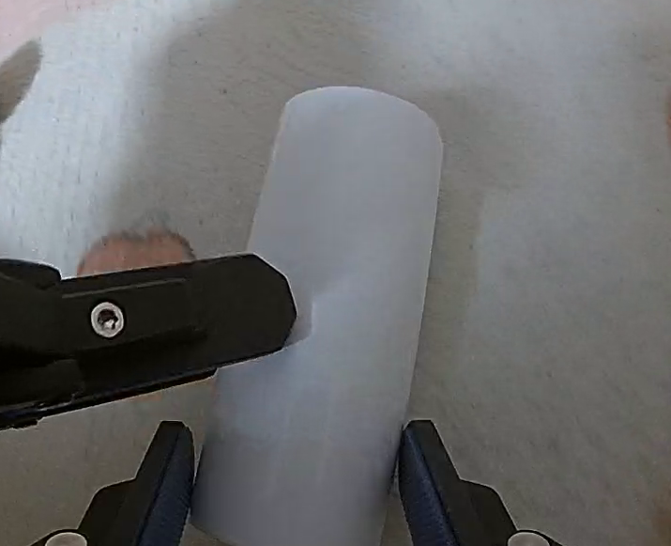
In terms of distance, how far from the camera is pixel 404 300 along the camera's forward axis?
11.4cm

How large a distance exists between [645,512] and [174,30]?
23.7cm

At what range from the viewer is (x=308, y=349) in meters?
0.105

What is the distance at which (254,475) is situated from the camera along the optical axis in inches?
4.02

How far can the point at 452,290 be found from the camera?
14.9 cm

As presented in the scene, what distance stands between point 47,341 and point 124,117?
0.167m

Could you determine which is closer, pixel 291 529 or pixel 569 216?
pixel 291 529

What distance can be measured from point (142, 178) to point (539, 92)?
0.135 m

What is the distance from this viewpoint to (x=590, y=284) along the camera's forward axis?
13.6cm

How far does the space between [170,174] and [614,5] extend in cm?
16.1

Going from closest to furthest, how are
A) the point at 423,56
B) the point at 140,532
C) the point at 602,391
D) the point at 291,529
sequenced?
the point at 140,532 → the point at 291,529 → the point at 602,391 → the point at 423,56

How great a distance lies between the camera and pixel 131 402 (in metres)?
0.168

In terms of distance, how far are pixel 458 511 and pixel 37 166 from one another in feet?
0.709

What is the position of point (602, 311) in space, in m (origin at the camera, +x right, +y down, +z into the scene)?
(0.066, 0.009, 0.133)

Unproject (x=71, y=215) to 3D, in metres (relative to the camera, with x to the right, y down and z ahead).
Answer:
(-0.098, -0.022, 0.203)

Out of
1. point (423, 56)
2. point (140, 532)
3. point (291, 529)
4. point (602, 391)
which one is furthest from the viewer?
point (423, 56)

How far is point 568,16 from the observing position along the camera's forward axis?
16.4cm

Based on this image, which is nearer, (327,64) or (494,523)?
(494,523)

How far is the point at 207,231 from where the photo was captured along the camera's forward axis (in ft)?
0.580

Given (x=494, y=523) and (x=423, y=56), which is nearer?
(x=494, y=523)

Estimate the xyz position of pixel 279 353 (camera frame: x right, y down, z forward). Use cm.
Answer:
(-1.0, 1.5, 10.6)

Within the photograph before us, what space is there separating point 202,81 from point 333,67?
0.052 metres

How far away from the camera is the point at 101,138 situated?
213 millimetres
